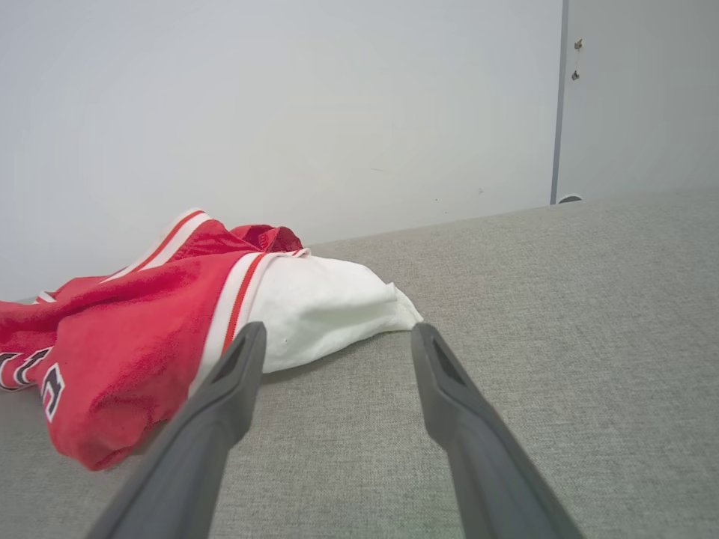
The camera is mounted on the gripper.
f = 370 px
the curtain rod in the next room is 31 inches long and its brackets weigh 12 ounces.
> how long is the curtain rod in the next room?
the curtain rod is 31 inches long.
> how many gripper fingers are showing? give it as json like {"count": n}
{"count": 2}
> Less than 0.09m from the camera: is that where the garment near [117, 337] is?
No
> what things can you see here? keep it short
a piece of clothing, a grey surface, a pale wall, two gripper fingers
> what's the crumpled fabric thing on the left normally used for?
it looks like a piece of clothing, so it's normally worn on the body.
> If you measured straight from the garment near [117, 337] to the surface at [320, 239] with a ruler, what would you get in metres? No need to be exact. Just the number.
0.43
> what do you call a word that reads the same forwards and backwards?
a palindrome
